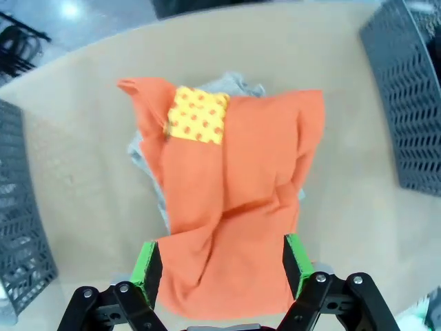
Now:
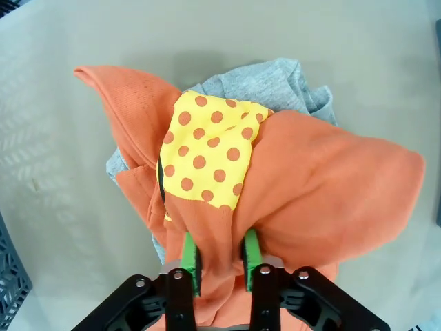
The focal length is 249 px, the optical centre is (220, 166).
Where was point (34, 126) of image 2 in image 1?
[73, 136]
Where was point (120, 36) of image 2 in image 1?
[132, 75]
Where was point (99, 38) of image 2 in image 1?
[118, 77]
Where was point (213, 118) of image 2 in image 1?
[187, 105]
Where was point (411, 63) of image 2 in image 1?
[335, 63]
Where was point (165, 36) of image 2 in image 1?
[160, 73]
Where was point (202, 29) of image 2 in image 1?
[182, 66]
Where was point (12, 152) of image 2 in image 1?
[54, 157]
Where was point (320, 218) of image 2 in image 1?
[252, 145]
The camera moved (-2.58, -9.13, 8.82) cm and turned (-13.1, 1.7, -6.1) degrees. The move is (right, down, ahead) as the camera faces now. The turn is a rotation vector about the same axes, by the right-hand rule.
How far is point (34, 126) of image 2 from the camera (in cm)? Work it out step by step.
Same point in image 1: (73, 136)
Lens distortion: too large to triangulate
Estimated depth: about 18.8 cm
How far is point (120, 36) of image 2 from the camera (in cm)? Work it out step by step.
Same point in image 1: (132, 75)
Lens distortion: too large to triangulate
Estimated depth: about 17.6 cm
